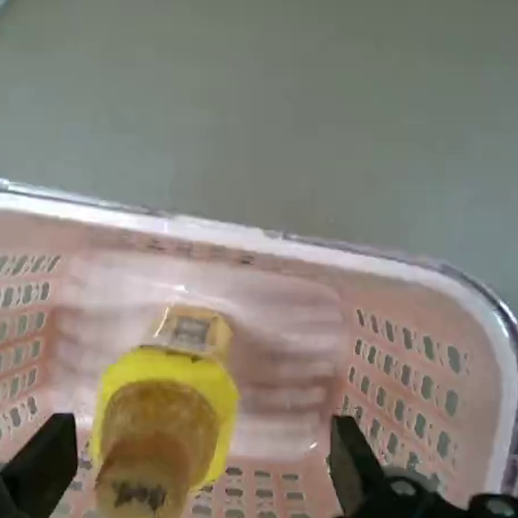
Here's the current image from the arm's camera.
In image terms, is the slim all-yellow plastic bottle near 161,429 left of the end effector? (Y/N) Y.
